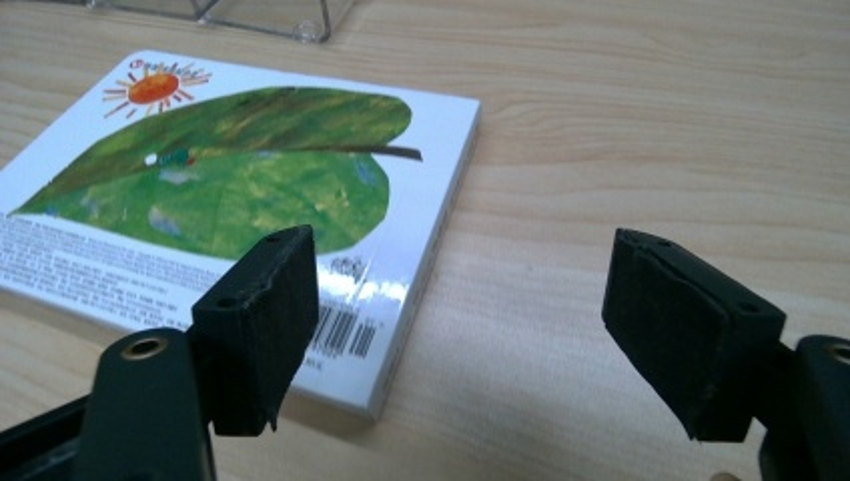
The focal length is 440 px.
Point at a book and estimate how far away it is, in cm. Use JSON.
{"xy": [207, 153], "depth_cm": 17.6}
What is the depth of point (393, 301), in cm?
13.4
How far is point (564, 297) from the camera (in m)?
0.149
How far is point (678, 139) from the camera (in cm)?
18.6
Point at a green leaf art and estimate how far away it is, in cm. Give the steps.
Position in the image: (249, 165)
Endpoints: (45, 186), (377, 165)
Size in the image = √((377 − 45)² + (186 − 165)²) = 333 px
Physical size ≈ 13.3 cm
Distance = focal length × physical size / size in the image = 440 × 13.3 / 333 = 17.6 cm
